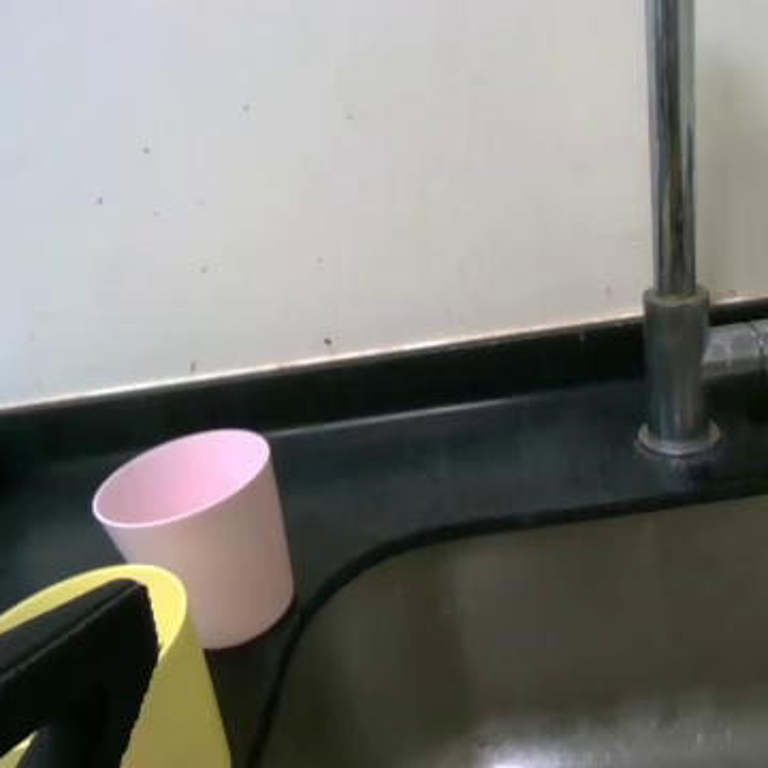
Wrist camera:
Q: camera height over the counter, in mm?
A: It's 243 mm up.
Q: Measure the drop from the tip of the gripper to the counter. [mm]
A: I'd estimate 168 mm.
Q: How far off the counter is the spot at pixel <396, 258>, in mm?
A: It's 112 mm up.
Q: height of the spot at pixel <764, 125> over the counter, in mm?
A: It's 163 mm up.
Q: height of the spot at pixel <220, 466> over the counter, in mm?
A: Its height is 69 mm.
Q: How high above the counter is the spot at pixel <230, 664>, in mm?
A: It's 0 mm up.
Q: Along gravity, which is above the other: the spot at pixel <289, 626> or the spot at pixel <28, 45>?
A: It's the spot at pixel <28, 45>.
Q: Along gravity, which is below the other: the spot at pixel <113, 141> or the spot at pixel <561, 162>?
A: It's the spot at pixel <561, 162>.
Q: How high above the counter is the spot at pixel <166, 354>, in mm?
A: It's 68 mm up.
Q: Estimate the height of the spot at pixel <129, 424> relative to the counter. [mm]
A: It's 25 mm up.
